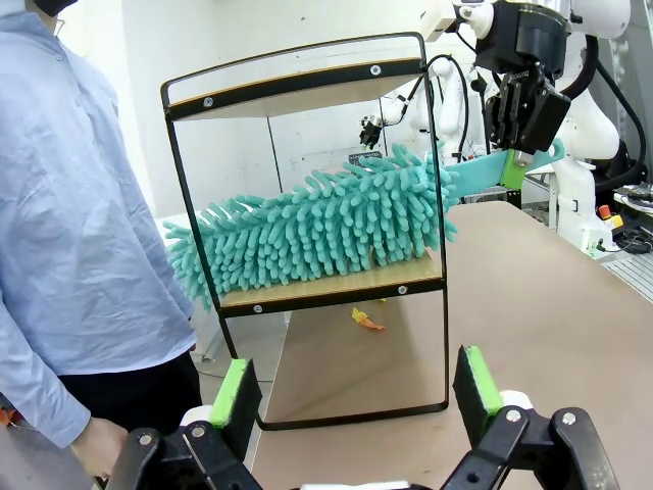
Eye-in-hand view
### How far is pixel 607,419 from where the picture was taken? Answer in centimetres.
28.6 cm.

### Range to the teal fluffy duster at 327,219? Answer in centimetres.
About 29.3 cm.

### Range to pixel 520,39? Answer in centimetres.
Close to 24.9 cm.

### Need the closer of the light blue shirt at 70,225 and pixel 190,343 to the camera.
Looks like the light blue shirt at 70,225.

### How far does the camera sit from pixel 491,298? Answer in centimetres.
About 55.8 cm.

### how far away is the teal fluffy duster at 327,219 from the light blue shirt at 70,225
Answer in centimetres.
They're about 31.9 cm apart.

